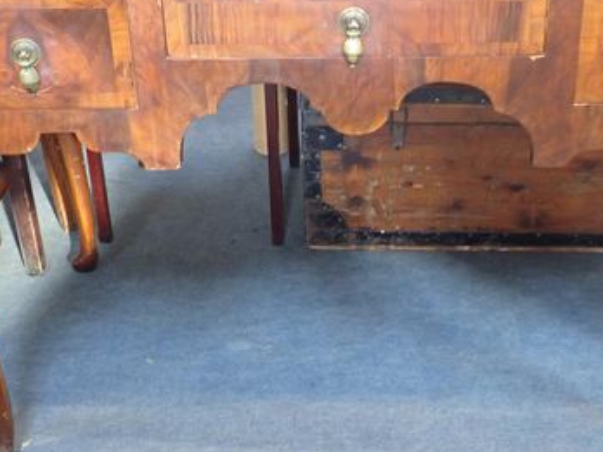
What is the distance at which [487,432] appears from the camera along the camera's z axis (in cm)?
133

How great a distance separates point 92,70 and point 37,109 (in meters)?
0.08

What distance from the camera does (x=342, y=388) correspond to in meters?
1.43

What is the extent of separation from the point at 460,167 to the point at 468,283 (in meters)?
0.21

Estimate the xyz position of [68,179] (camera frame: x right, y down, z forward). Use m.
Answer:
(-0.42, -0.08, 1.69)

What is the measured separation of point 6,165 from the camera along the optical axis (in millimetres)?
1173

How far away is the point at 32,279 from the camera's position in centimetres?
171

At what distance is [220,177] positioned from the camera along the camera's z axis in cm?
205

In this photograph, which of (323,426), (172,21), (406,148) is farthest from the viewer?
(406,148)

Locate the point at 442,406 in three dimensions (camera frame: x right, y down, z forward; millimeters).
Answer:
(209, 266, 1379)

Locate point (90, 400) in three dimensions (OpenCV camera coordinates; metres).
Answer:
(-0.31, 0.26, 1.43)

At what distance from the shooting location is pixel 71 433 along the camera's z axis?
53.9 inches

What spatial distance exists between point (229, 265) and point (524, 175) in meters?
0.56

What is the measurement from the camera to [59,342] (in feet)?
5.09

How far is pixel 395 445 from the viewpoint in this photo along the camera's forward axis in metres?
1.32

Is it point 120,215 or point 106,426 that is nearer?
point 106,426

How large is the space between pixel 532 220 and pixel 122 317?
75 centimetres

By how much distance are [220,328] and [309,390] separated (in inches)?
8.6

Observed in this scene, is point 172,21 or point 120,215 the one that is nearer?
point 172,21

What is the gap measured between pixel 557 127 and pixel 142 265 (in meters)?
0.95

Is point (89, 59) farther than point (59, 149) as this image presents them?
No

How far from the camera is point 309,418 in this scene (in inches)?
54.1

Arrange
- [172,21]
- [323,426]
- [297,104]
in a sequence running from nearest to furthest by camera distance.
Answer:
[172,21], [323,426], [297,104]
